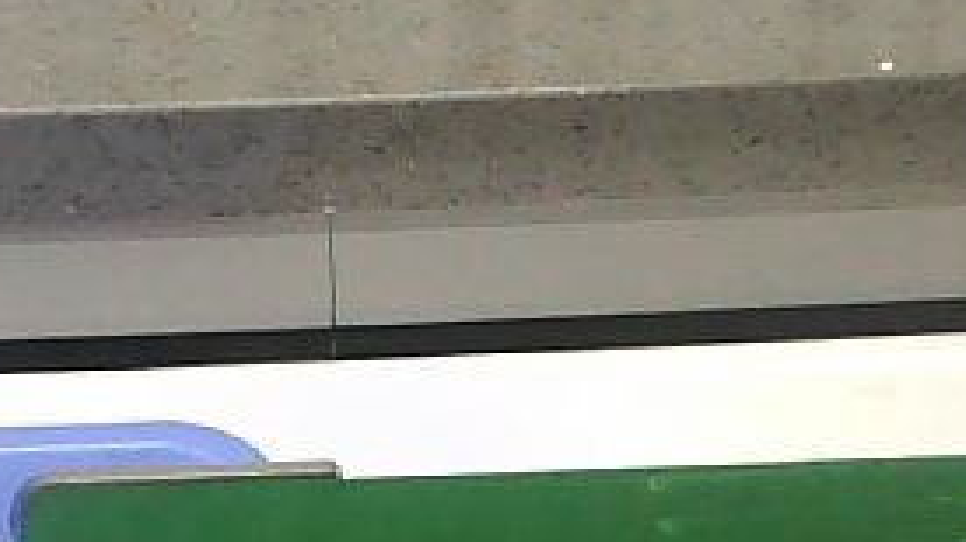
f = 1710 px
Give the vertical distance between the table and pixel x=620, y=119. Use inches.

~3.3 in

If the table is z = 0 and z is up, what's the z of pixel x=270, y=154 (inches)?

~3.0 in

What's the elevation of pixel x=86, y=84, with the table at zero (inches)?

~3.7 in

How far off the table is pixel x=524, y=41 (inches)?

~3.7 in

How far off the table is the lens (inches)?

~12.2 in

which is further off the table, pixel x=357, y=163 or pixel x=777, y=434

Pixel x=357, y=163

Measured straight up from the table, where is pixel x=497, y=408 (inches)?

~0.0 in

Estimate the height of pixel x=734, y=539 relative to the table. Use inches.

~2.7 in

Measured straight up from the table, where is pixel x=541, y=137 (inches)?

~3.1 in

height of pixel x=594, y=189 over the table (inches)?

~2.3 in

